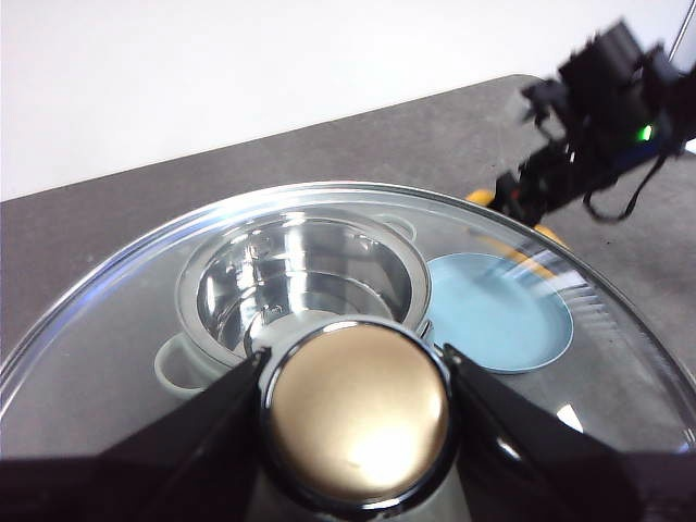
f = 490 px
The point at (666, 283) is less than 30 cm from camera, true? Write 1 for yes and 0 for no.
0
distance camera the point at (589, 86)
Reply in plain English.
Approximately 41.2 cm.
The point at (88, 314) from the point at (666, 283), distance? Reply in plain English.
Looks like 71.1 cm.
Judge whether the point at (495, 334) lies more than 140 cm away from the camera. Write 1 for yes and 0 for no.
0
Who's closer to the camera, the point at (562, 113) or the point at (535, 495)? Reply in plain English.
The point at (535, 495) is nearer.
